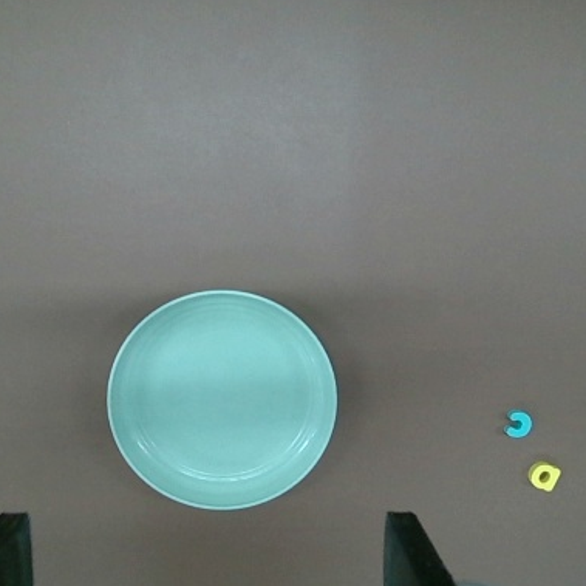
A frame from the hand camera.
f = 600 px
Follow the gripper's pointing line: does it get within 0.9 inches of the green plate at (220, 384)? Return JSON. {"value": false}
Along the tool's pointing axis, how far past the tip is the green plate at (220, 384) (inches)? Return JSON. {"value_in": 14.4}
